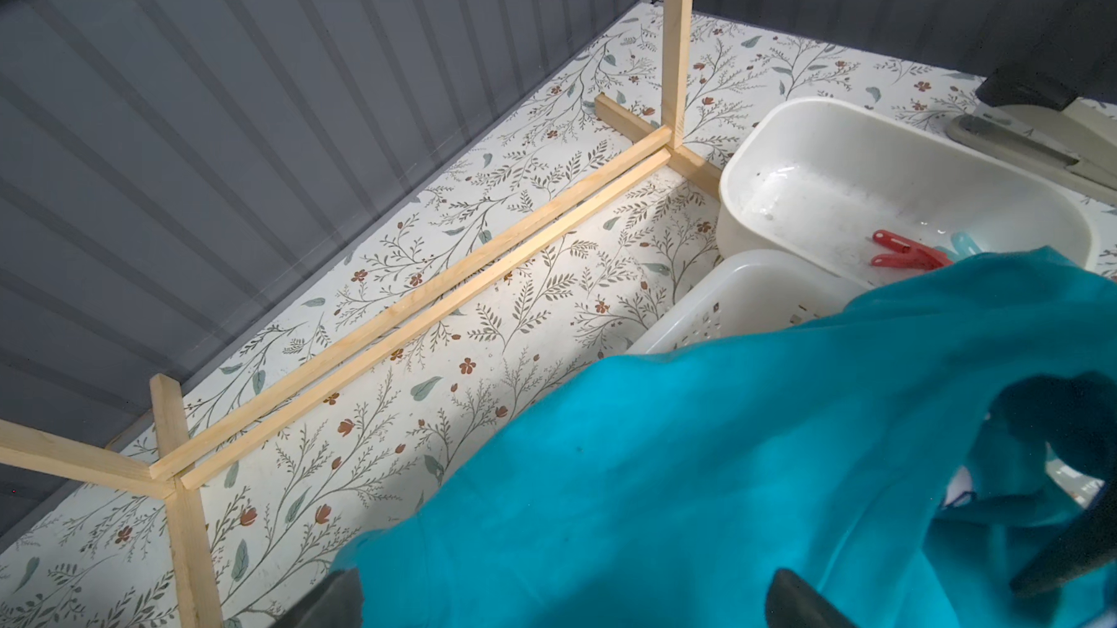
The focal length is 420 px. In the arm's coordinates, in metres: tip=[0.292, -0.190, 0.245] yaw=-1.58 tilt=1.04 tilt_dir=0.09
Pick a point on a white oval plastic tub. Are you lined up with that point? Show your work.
White oval plastic tub: at (800, 131)
Spot straight below the gripper: (583, 602)
Offset right in the picture ~ 0.204 m
Offset up in the picture ~ 0.363 m
Picture right, in the arm's axes = (cos(yaw), sin(yaw)) = (cos(-1.58), sin(-1.58)) = (-0.009, -1.000)
Picture up, in the arm's axes = (-sin(yaw), cos(yaw)) = (1.000, -0.009)
Move = offset right * picture right + offset up * picture up = 0.204 * (-0.009, -1.000) + 0.363 * (1.000, -0.009) = (0.361, -0.207) m
Target = tip + move = (0.292, -0.190) + (0.361, -0.207) = (0.653, -0.397) m
Length of the move = sqrt(0.361**2 + (-0.207)**2) = 0.416 m
Lined up (within 0.02 m)? 0.416 >= 0.02, so no
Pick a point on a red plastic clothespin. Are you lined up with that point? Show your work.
Red plastic clothespin: at (906, 253)
Spot straight below the gripper: (583, 602)
Offset right in the picture ~ 0.274 m
Offset up in the picture ~ 0.255 m
Picture right, in the arm's axes = (cos(yaw), sin(yaw)) = (cos(-1.58), sin(-1.58)) = (-0.009, -1.000)
Picture up, in the arm's axes = (-sin(yaw), cos(yaw)) = (1.000, -0.009)
Move = offset right * picture right + offset up * picture up = 0.274 * (-0.009, -1.000) + 0.255 * (1.000, -0.009) = (0.253, -0.276) m
Target = tip + move = (0.292, -0.190) + (0.253, -0.276) = (0.545, -0.466) m
Length of the move = sqrt(0.253**2 + (-0.276)**2) = 0.374 m
Lined up (within 0.02 m)? 0.374 >= 0.02, so no
